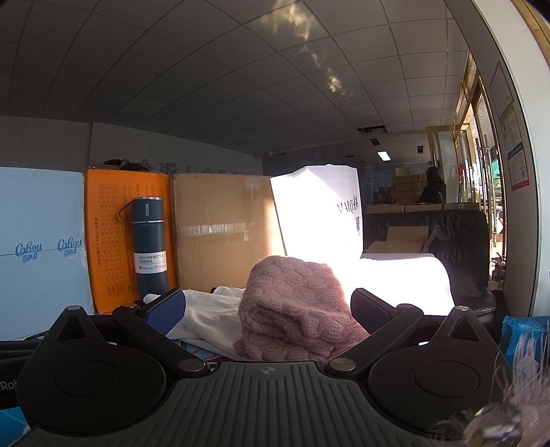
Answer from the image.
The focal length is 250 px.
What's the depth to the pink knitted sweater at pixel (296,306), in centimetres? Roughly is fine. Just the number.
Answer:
24
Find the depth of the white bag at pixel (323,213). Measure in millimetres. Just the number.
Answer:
542
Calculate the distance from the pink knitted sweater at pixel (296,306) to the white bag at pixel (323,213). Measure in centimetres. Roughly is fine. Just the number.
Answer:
34
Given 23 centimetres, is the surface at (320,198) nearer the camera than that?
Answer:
No.
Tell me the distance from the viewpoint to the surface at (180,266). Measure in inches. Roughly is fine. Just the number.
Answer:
21
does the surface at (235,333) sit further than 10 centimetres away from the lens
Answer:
Yes.
